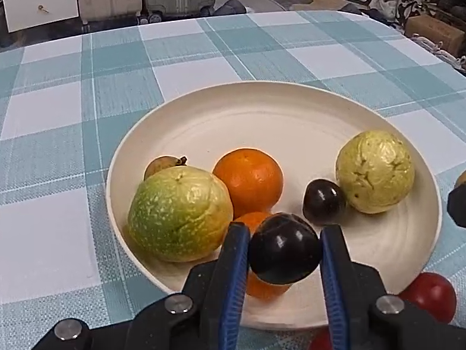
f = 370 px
To get the yellow guava at pixel column 374, row 171 over to the green-yellow guava at pixel column 178, row 214, would it have to go right or left in the image? left
Keeping the yellow guava at pixel column 374, row 171 where it is, which way must the dark plum be moved to reach it, right or left? right
would the cream plate at pixel column 294, row 118 travel farther from the camera or closer to it on its way to the yellow guava at pixel column 374, row 171? closer
Given a maximum jaw aperture of 1.1 centimetres, is the dark plum narrow enough to be grasped between the jaws? no
Keeping the cream plate at pixel column 294, row 118 where it is, which way must the yellow guava at pixel column 374, row 171 be moved to reach it, right or left? left
which direction in depth does the dark plum travel to get to the yellow guava at pixel column 374, row 171: farther from the camera or closer to it? farther
hey, quick one: if someone slid the cream plate at pixel column 294, row 118 over to the green-yellow guava at pixel column 178, row 214, would it be getting closer to the camera or farther from it? closer
To be placed on the cream plate at pixel column 294, row 118, does the green-yellow guava at pixel column 178, row 214 have to go down or up in the frame? up
